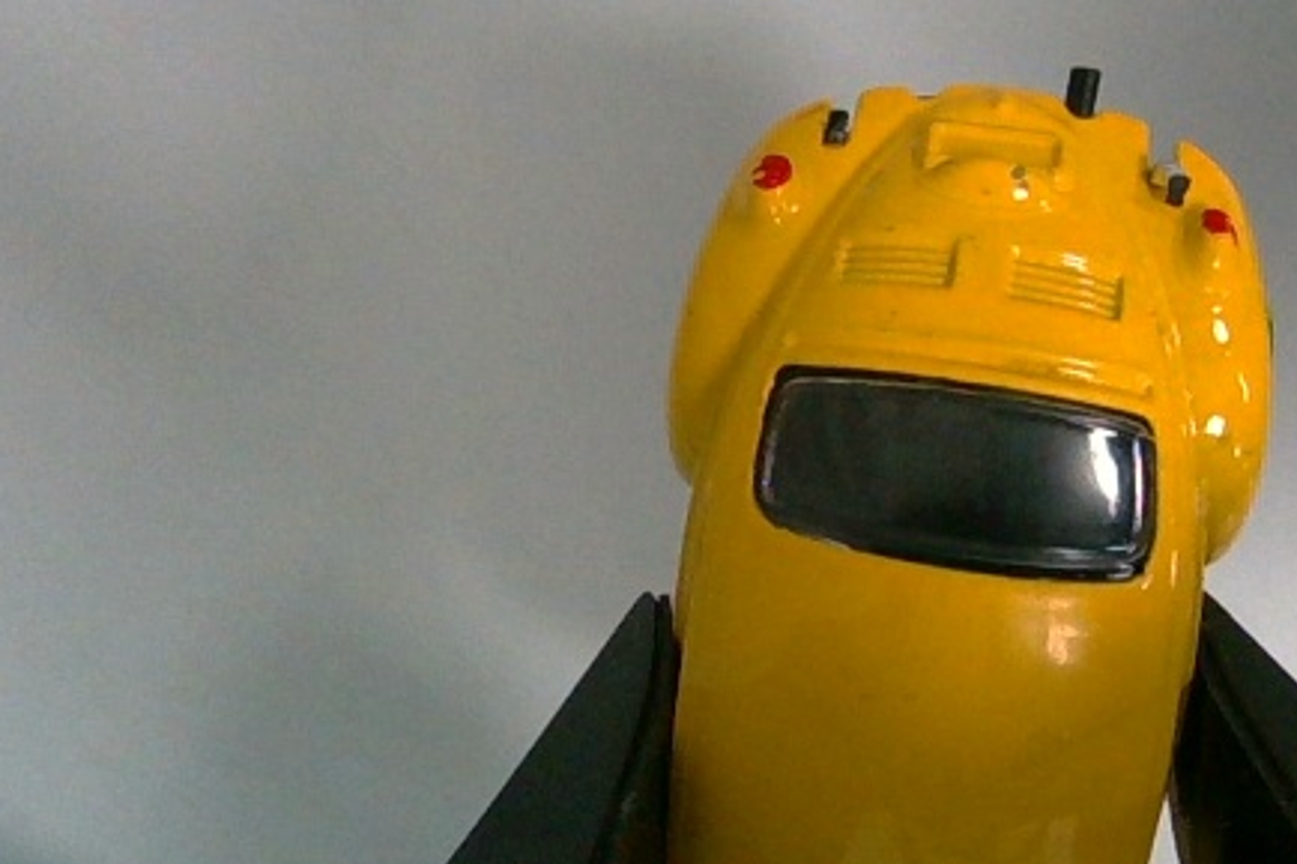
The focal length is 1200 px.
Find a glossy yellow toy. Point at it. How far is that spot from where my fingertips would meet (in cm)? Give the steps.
Where the fingertips would meet: at (892, 603), depth ≈ 10.2 cm
Glossy yellow toy: at (972, 396), depth ≈ 7.7 cm
Ahead = object depth - fingertip depth = 7.7 - 10.2 = -2.5 cm
Right of the fingertips ≈ 0.3 cm
Down from the fingertips ≈ -1.9 cm
Straight-line distance = √(ahead² + right² + down²) = √((-2.5)² + 0.3² + (-1.9)²) = 3.2 cm
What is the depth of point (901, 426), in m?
0.077
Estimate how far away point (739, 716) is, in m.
0.078
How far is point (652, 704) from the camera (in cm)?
7.8
